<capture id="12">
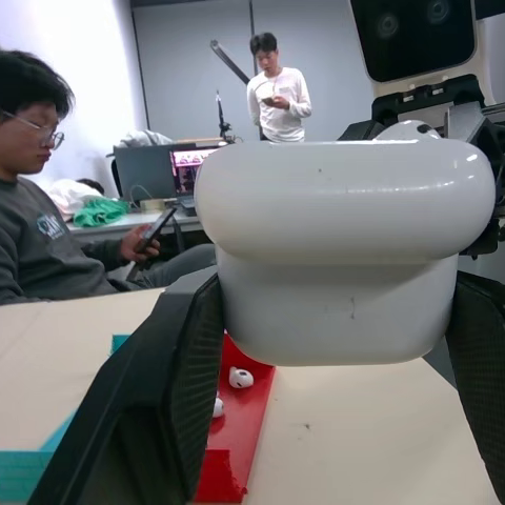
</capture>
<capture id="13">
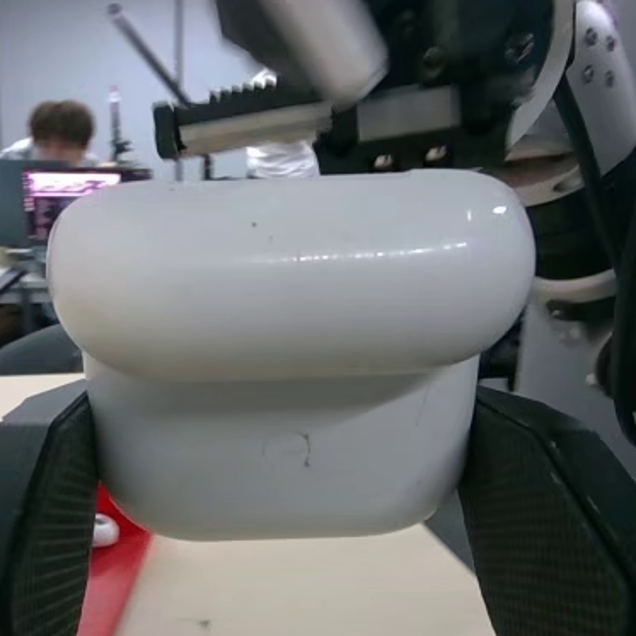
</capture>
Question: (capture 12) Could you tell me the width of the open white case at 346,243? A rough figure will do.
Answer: 5 cm.

